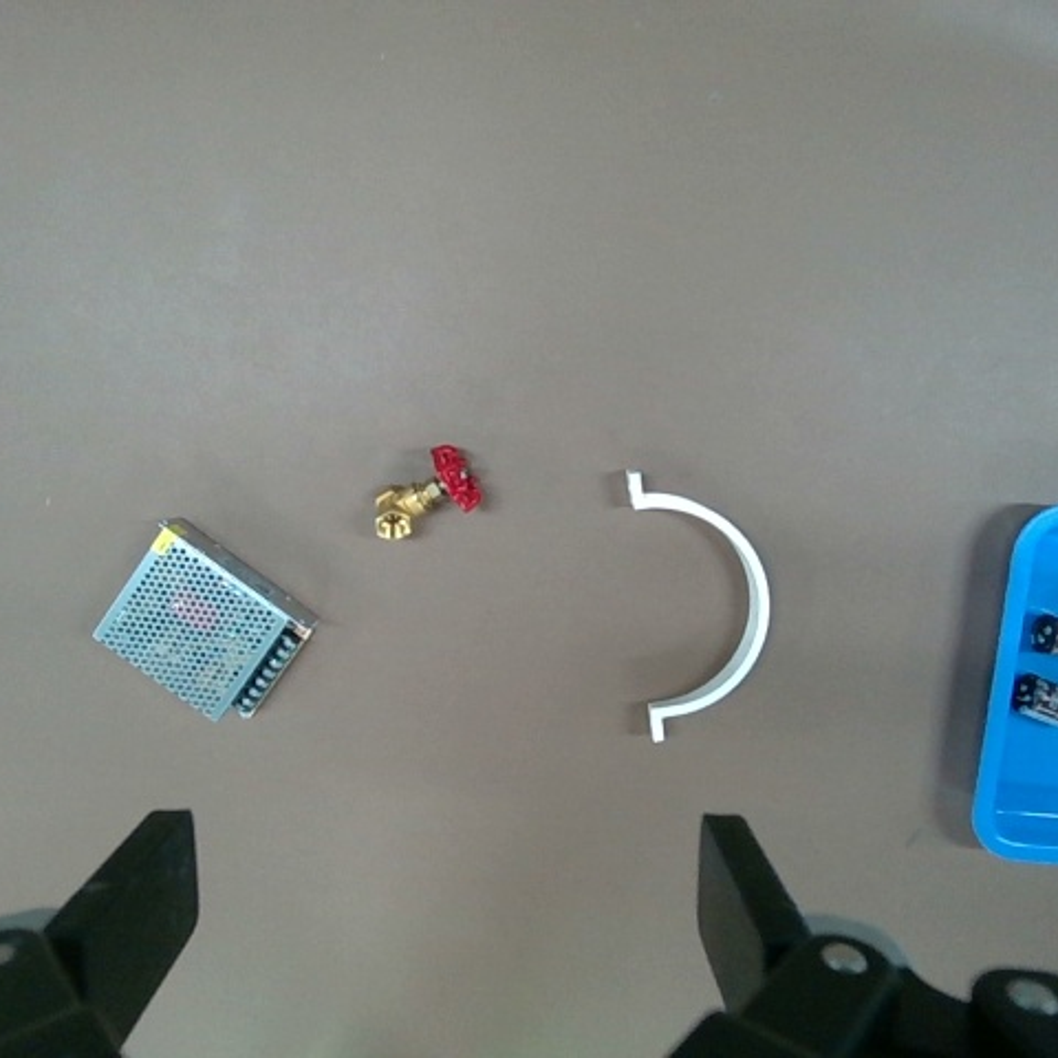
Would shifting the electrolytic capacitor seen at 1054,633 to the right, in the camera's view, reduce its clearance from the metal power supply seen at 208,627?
no

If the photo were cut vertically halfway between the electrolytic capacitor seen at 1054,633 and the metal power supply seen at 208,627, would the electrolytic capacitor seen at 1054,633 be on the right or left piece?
right

